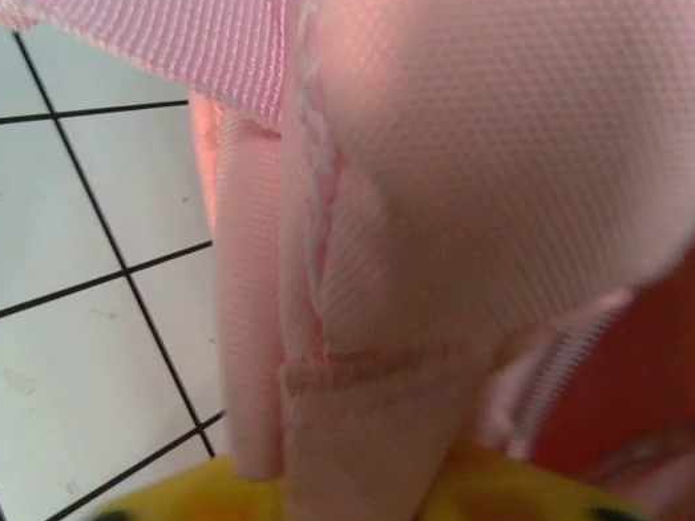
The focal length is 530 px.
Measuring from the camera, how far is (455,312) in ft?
0.176

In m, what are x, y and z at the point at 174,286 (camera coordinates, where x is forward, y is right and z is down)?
(0.316, -0.104, 0.016)

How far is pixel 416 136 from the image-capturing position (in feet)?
0.153

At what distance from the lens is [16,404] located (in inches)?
9.65

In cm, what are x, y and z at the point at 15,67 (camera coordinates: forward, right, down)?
(29.4, -18.8, -10.9)

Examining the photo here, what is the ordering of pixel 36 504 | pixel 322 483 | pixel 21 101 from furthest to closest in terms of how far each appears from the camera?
pixel 21 101 > pixel 36 504 > pixel 322 483

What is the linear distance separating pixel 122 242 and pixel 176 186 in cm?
5.5

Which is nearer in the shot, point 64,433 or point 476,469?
point 476,469

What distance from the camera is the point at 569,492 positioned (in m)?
0.066

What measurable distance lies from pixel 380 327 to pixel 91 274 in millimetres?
274

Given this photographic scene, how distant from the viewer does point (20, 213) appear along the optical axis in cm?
27.2

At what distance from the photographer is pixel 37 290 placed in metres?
0.267

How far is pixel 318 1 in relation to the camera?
50 millimetres

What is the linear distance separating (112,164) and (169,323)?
102 mm

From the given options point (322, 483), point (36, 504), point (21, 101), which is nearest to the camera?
point (322, 483)

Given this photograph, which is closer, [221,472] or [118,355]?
[221,472]

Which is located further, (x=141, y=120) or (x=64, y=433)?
(x=141, y=120)

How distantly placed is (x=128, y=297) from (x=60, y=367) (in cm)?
5.2

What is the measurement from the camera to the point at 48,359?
0.260 meters

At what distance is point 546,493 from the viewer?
0.066 meters

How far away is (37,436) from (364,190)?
26.4cm

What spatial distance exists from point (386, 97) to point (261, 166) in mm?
24

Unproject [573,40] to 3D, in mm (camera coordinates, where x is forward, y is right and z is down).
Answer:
(44, 19, -18)
